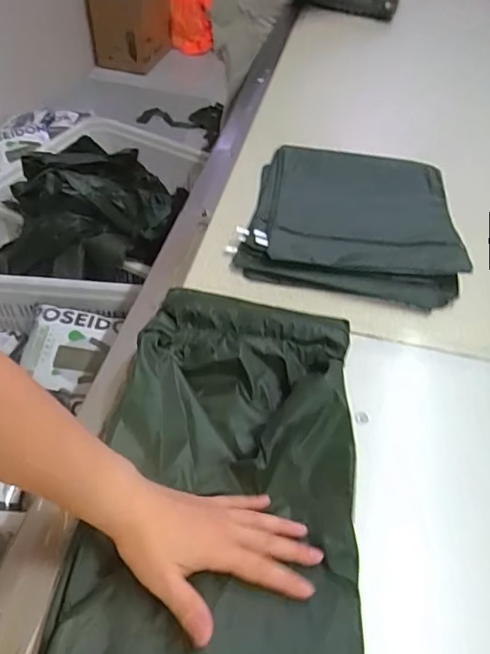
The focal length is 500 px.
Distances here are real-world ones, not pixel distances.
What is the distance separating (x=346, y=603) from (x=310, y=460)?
11.4cm

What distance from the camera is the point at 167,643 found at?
32.2 cm

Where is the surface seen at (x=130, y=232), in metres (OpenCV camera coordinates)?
(-0.295, -0.244, 1.275)

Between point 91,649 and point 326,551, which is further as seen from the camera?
point 326,551

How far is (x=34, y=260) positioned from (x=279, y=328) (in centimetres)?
94.4

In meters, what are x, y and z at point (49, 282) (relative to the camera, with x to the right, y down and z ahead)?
(-0.468, -0.108, 1.190)

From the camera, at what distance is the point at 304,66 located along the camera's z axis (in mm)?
1339

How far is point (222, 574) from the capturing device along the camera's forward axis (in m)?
0.36

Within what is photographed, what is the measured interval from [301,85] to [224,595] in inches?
51.96

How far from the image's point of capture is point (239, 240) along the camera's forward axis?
0.69 metres

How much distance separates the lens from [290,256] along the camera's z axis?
0.66 metres

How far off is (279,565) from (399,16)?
1.58 meters

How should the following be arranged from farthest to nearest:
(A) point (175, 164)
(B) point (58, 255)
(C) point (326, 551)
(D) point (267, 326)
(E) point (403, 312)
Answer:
(A) point (175, 164)
(B) point (58, 255)
(E) point (403, 312)
(D) point (267, 326)
(C) point (326, 551)

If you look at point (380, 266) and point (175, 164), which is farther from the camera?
point (175, 164)

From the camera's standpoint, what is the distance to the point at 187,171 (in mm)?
1628

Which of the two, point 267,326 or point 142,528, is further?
point 267,326

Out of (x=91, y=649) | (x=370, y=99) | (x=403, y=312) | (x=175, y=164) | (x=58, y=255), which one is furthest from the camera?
(x=175, y=164)

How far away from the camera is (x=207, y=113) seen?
103.34 inches

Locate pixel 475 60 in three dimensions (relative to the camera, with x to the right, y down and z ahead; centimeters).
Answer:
(67.2, -77.7, 144.7)

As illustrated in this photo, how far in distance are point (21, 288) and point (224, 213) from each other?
54.2 cm

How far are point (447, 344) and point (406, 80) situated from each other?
1098 millimetres

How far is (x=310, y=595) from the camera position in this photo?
14.40 inches

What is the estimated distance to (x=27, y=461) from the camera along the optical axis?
327 millimetres
